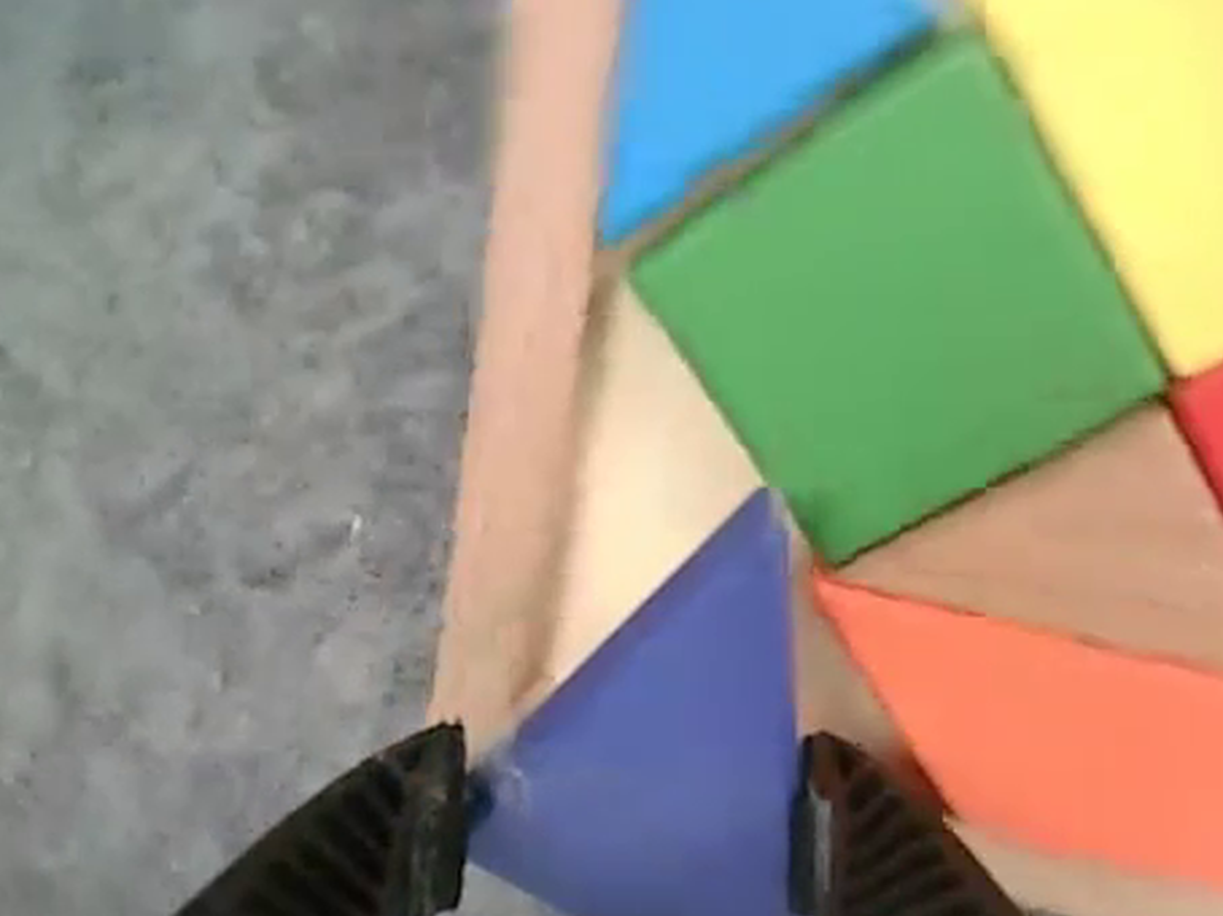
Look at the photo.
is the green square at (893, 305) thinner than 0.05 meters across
yes
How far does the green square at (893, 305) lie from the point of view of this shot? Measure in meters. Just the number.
0.110
